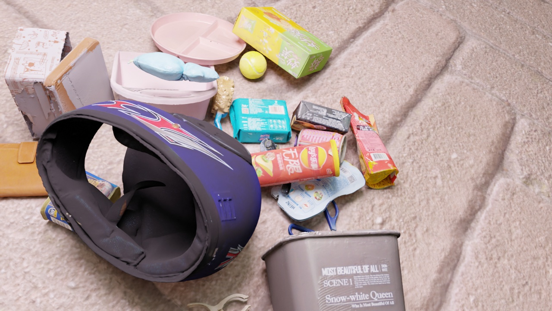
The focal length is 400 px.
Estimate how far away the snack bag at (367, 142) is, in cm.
89.3
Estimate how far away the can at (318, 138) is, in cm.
84.1
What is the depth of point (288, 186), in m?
0.826
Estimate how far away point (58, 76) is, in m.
0.651
